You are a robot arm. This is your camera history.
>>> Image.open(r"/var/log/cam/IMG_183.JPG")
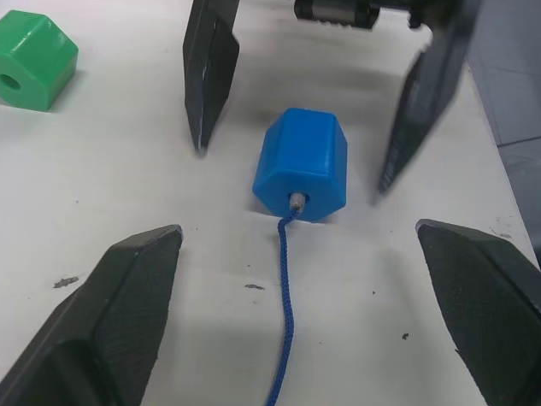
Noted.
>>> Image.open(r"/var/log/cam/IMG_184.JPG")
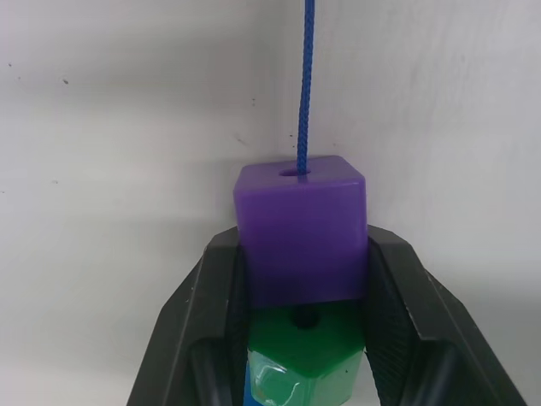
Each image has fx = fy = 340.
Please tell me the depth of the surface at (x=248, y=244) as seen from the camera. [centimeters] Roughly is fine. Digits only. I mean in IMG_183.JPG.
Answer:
12
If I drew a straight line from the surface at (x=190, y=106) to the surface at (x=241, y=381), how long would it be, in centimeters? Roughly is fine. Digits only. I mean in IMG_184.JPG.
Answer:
7
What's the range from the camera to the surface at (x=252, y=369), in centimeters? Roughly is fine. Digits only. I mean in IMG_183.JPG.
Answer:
10
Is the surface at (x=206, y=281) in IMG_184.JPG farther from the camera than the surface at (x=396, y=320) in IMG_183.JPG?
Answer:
no
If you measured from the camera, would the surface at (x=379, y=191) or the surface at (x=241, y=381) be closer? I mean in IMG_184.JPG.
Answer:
surface at (x=241, y=381)
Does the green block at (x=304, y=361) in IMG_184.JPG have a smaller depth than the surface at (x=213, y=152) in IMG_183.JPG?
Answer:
yes
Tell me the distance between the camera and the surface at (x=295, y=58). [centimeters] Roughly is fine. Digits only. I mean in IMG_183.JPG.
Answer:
17
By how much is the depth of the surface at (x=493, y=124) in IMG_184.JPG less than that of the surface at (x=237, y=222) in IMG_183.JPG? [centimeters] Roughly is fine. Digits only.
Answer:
4
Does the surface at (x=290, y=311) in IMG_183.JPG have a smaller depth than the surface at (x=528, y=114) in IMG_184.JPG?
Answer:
no
